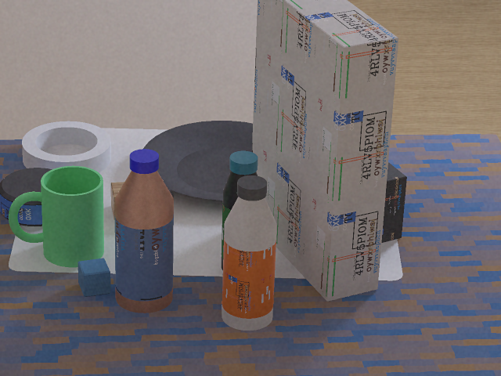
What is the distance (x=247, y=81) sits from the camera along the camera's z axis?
337.1 centimetres

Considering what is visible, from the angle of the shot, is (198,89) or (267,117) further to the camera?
(198,89)

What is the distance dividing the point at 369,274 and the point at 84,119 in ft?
5.694

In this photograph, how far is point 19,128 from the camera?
3376 mm

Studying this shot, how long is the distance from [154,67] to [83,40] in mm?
159

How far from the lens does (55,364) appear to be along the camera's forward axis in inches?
63.13

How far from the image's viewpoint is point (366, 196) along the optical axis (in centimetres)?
167.5

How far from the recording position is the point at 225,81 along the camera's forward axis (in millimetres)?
3365

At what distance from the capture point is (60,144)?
2015mm

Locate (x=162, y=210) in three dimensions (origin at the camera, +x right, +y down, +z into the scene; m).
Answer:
(-0.090, 0.023, 1.638)

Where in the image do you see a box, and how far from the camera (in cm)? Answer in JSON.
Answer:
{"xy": [325, 136], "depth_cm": 164.8}

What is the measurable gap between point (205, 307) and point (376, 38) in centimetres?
34.3

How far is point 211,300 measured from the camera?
1.715 meters

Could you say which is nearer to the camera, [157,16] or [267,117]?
[267,117]

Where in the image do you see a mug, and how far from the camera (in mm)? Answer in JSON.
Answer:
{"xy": [66, 215], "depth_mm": 1731}

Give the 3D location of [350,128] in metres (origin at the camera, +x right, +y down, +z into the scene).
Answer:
(0.101, -0.060, 1.624)

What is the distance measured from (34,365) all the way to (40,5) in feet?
5.727

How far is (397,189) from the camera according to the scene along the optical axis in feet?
5.915
